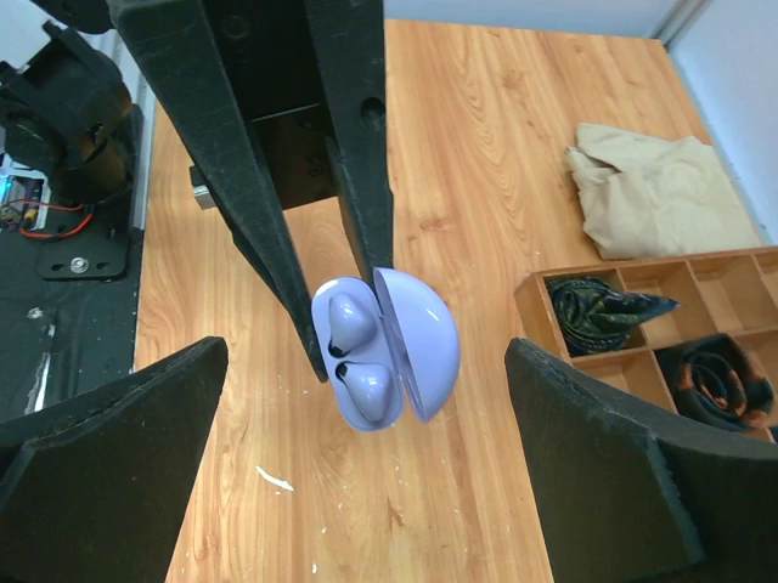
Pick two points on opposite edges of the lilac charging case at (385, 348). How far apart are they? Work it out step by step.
Actual size ~ 4.1 cm
Opposite edges: (325, 364), (456, 331)
Apparent size = sqrt((456 - 325)**2 + (364 - 331)**2) = 135 px
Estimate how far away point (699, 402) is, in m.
0.396
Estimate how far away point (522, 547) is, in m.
0.383
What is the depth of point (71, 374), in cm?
37.3
